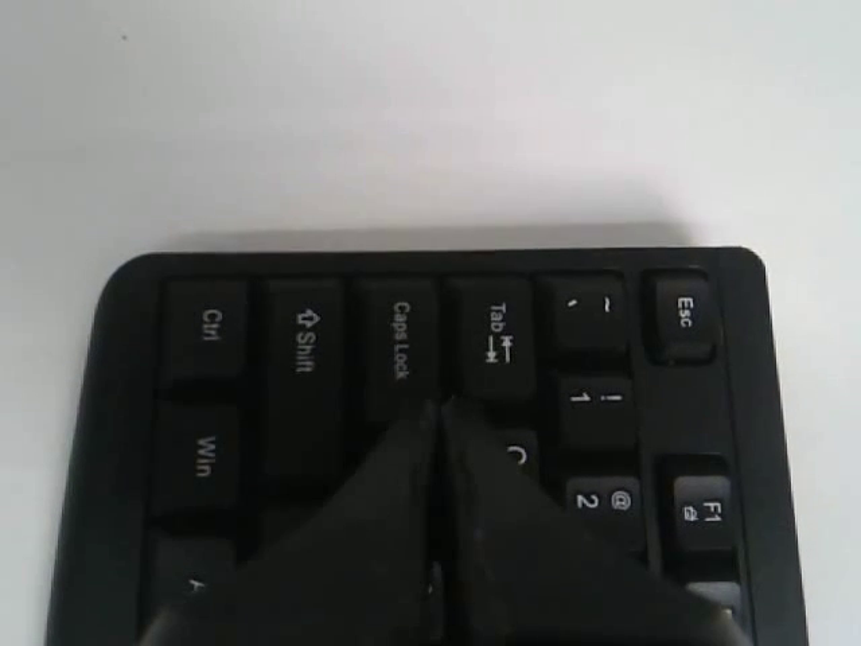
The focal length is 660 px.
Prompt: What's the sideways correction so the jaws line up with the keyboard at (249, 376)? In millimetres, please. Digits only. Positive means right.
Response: -37

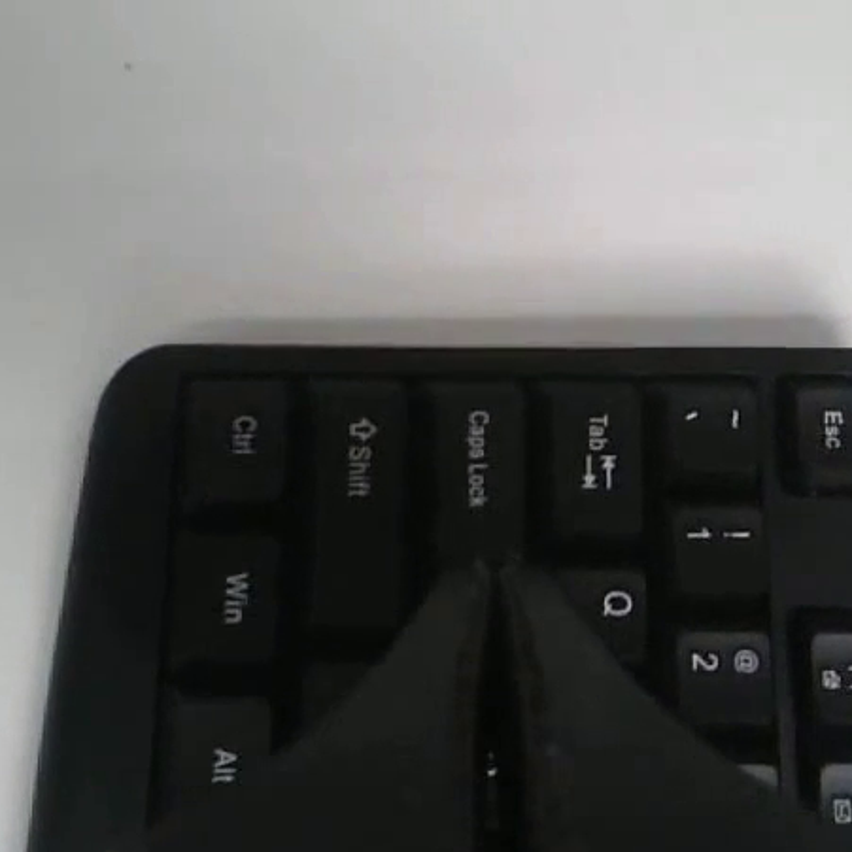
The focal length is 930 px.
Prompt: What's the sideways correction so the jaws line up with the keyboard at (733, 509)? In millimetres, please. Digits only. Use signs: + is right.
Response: +39

